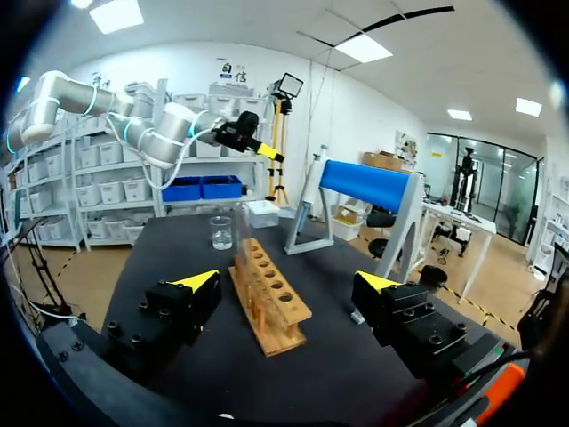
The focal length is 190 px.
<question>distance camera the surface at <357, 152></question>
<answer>3.24 m</answer>
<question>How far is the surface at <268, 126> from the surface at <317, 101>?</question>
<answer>1.30 m</answer>
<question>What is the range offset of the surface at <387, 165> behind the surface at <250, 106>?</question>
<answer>1.47 m</answer>
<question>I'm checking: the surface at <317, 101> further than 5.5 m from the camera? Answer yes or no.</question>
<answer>No</answer>
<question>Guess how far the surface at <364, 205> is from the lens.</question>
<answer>3.00 m</answer>
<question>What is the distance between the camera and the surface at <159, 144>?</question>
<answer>0.37 m</answer>
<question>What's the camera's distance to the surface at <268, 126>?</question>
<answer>1.84 m</answer>
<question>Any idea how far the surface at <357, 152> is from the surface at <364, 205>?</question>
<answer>1.03 m</answer>
